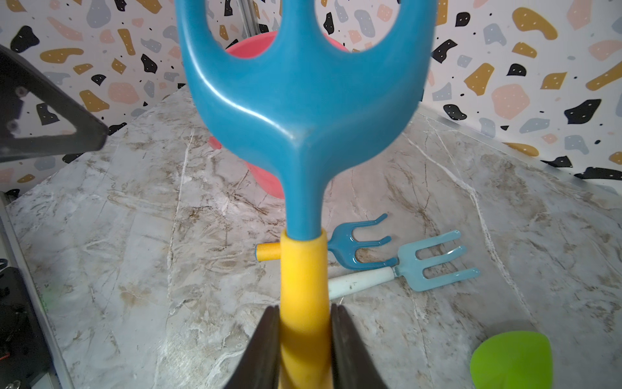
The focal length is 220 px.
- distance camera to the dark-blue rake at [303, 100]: 6.2 centimetres
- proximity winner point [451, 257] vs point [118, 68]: point [451, 257]
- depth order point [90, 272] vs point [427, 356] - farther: point [90, 272]
